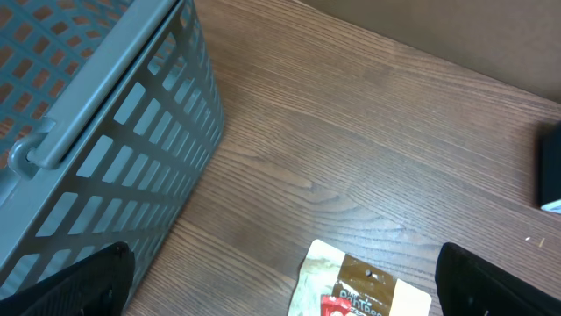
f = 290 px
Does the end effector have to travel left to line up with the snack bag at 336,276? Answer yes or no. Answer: no
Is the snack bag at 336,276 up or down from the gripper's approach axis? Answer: down
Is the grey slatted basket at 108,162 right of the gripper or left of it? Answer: left
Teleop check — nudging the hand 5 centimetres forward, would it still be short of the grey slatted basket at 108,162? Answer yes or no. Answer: yes
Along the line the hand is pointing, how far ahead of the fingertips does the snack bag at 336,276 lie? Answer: approx. 7 inches
